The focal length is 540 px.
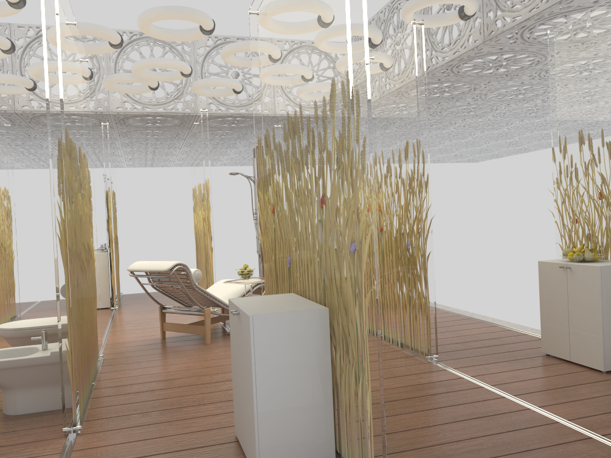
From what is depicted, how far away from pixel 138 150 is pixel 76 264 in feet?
29.3

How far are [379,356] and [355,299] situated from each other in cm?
24

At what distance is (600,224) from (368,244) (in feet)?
9.12

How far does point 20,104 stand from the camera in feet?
24.5

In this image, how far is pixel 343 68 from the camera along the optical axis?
6.94ft

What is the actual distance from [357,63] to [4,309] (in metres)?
6.02

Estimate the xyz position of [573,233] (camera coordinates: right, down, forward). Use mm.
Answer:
(2139, 39, 4293)

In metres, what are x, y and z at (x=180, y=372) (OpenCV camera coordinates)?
(-0.96, 1.10, 4.15)

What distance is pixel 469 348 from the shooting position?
4.48 meters

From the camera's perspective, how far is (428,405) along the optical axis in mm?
3181

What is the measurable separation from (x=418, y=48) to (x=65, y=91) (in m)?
2.56

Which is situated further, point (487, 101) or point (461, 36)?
point (487, 101)

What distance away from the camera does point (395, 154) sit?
4.46 meters

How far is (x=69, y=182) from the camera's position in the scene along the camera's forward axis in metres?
3.05

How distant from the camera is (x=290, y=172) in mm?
2932

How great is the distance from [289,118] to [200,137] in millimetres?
4390

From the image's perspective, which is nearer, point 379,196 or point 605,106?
point 605,106

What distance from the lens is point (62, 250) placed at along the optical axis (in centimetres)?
296

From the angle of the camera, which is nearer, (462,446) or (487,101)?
(462,446)

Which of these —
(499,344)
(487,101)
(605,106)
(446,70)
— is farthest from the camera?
(487,101)

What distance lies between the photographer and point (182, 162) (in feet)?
46.0

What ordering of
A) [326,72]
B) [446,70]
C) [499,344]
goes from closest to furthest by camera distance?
[326,72]
[499,344]
[446,70]

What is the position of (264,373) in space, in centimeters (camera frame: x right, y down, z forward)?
(-17, 62, 231)
